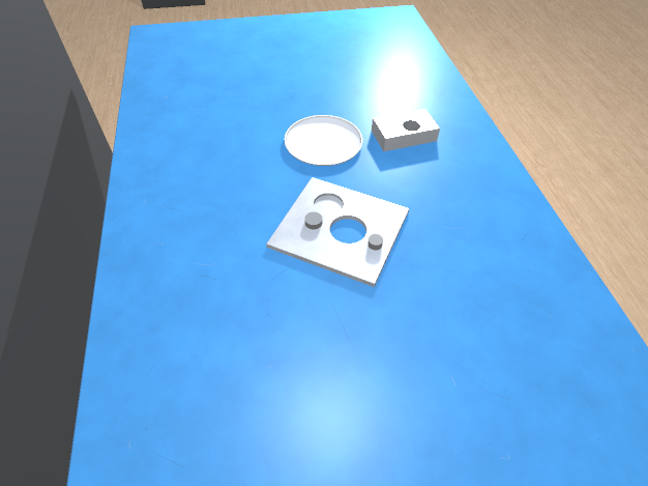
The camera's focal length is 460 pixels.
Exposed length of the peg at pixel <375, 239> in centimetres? 1.1 centimeters
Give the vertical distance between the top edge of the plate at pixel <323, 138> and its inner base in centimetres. 0.7 centimeters
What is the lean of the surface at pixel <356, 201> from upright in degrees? 90°
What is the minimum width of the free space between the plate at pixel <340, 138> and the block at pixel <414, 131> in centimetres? 2.5 centimeters
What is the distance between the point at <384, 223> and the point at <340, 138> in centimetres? 21.5 centimeters
